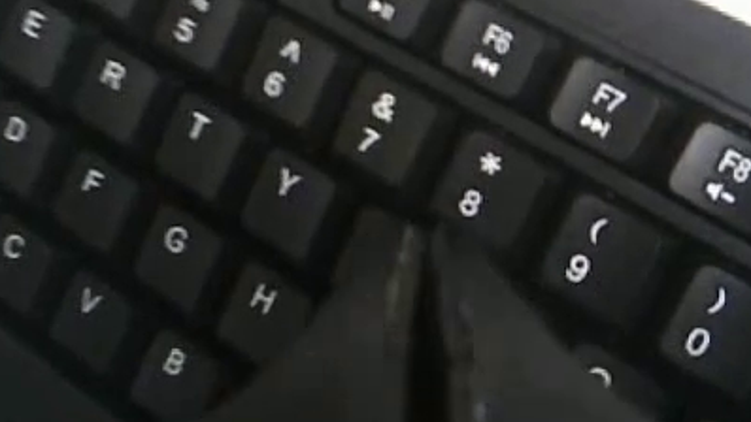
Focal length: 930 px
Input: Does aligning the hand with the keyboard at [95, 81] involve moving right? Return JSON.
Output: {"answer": false}
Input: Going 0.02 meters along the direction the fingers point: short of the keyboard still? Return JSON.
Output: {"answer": true}
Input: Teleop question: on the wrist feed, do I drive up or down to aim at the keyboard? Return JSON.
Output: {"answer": "up"}
